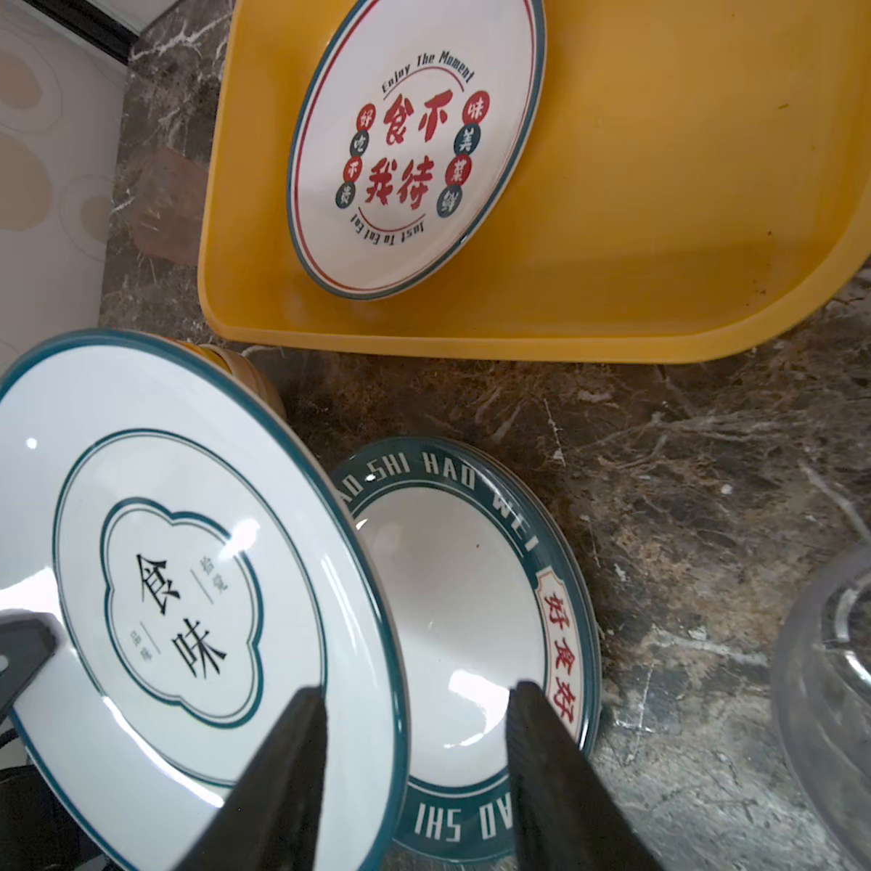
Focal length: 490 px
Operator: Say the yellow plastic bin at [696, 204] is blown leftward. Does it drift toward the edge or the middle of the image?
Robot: The middle.
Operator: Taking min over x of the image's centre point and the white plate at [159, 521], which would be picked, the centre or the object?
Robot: The object.
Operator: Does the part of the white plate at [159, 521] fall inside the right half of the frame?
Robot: No.
